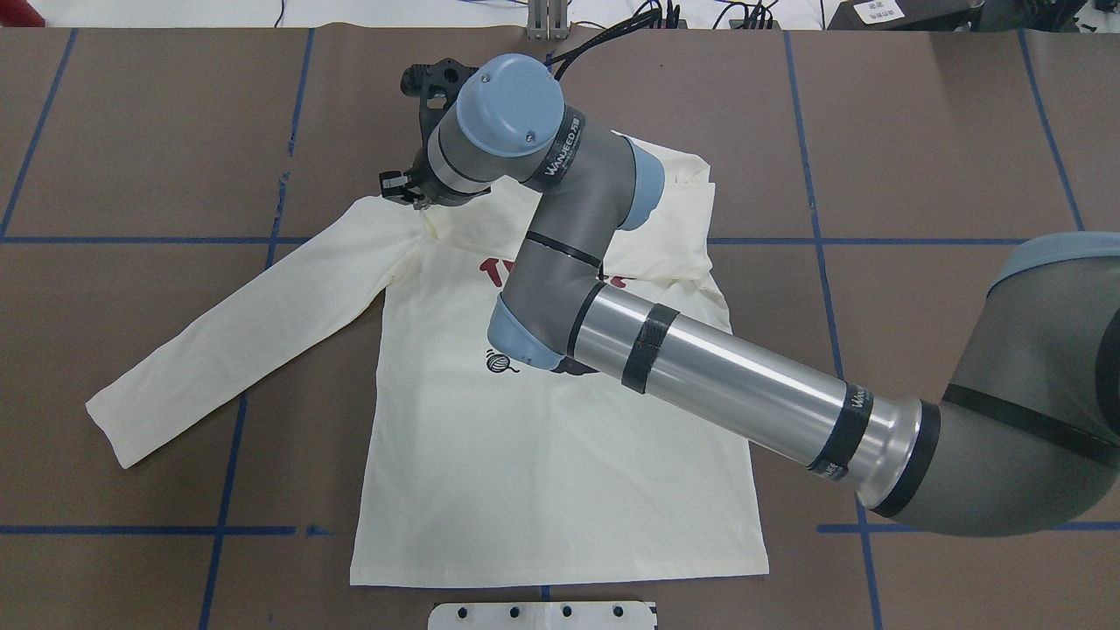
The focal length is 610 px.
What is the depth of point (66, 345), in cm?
83.0
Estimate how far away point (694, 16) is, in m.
1.194
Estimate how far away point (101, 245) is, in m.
0.892
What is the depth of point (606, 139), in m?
0.525
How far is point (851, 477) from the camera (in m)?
0.468
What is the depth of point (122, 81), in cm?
99.2
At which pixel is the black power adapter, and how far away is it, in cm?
(852, 15), 112.5 cm
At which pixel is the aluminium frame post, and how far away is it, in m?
(547, 20), 0.993 m
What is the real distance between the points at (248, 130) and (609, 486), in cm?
77.6
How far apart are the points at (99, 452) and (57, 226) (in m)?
0.357
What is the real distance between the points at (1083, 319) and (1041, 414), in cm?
6.7
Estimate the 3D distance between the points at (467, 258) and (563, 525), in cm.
39.0
